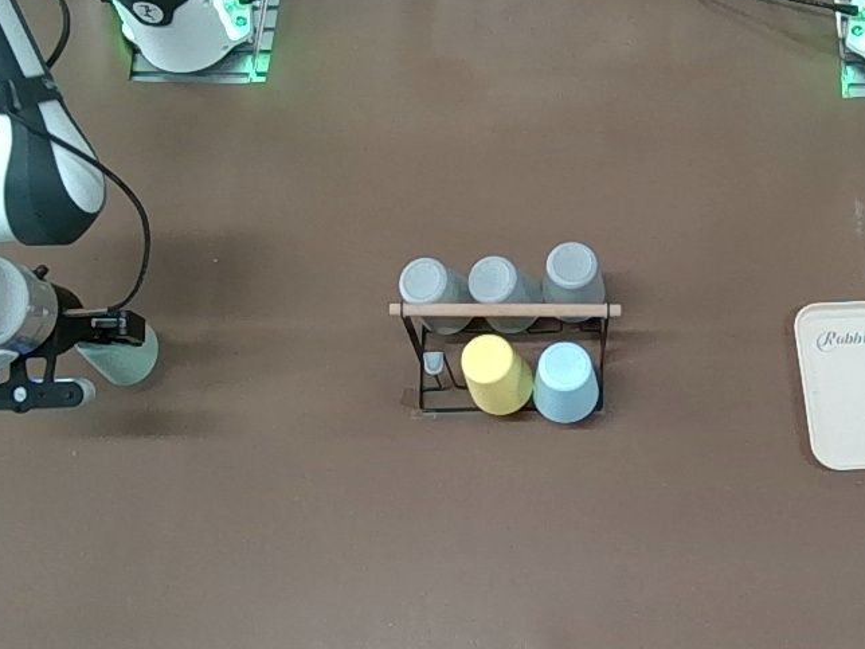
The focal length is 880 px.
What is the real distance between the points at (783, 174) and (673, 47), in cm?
25.2
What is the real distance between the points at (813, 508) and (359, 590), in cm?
55.4
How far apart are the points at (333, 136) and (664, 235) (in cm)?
48.6
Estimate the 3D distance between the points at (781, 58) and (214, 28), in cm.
81.5
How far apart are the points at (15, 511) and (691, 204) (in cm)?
94.5
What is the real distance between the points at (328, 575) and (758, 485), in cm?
53.0
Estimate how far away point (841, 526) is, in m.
1.057
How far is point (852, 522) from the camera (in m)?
1.061
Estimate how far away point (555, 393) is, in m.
0.950
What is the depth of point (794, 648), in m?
1.011
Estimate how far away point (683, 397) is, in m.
1.113
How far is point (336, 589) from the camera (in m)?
1.034
